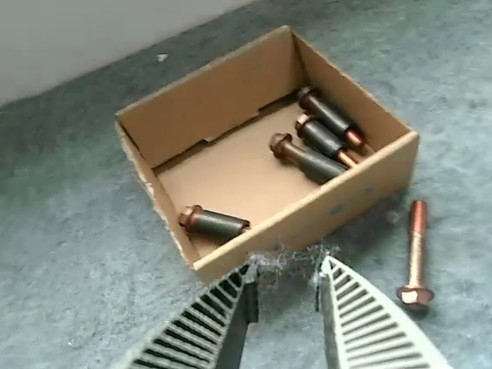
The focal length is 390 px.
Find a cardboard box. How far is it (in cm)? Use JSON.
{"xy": [196, 135], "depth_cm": 31.5}
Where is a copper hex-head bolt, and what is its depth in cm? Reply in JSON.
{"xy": [413, 294], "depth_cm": 21.6}
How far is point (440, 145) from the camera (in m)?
0.285
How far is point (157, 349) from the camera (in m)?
0.083
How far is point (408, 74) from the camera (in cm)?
33.0
